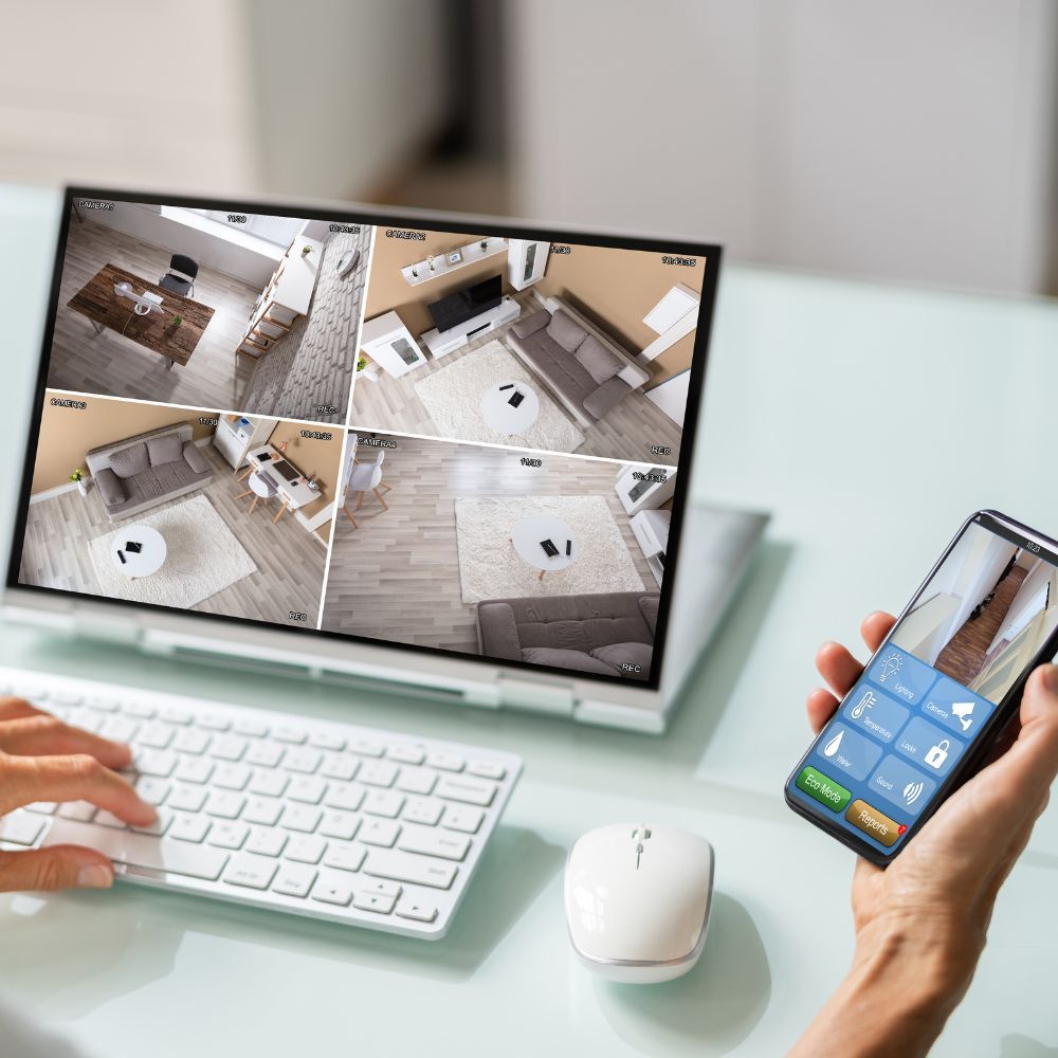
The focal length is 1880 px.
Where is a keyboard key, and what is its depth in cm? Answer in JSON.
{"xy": [140, 849], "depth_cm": 82.3}
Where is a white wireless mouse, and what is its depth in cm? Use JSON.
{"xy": [639, 901], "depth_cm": 77.1}
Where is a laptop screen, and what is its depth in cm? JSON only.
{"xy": [368, 427], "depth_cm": 86.3}
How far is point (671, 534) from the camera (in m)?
0.84
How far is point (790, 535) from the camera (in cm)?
106.4
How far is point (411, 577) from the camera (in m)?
0.86
